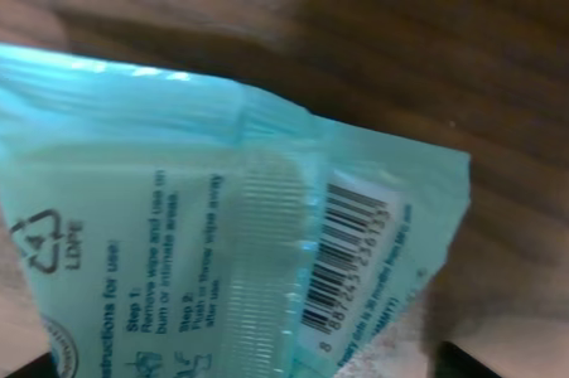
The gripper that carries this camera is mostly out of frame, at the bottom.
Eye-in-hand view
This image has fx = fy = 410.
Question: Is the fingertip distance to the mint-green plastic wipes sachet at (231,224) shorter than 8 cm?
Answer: yes

